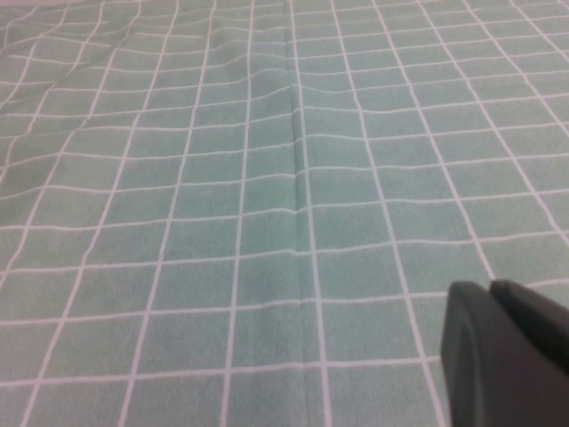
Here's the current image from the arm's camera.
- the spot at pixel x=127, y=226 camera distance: 357mm
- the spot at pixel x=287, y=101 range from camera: 452mm
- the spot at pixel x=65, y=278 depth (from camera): 325mm
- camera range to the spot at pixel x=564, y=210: 315mm
